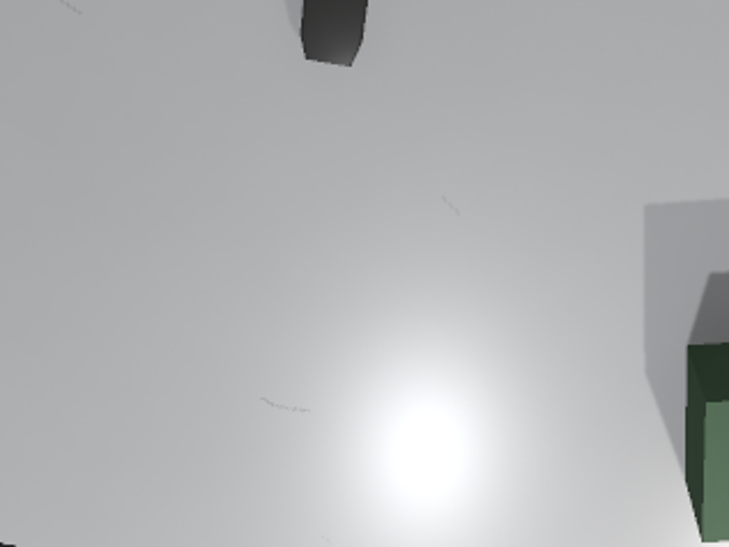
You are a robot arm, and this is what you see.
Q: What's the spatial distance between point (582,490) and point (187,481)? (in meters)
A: ~0.117 m.
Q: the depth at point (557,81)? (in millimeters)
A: ~259 mm.
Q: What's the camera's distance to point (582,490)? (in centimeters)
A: ~32.1 cm.
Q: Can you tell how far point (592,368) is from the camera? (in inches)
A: ~11.8 in.
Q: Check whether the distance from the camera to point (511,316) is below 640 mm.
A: Yes.
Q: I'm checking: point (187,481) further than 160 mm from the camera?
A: Yes.
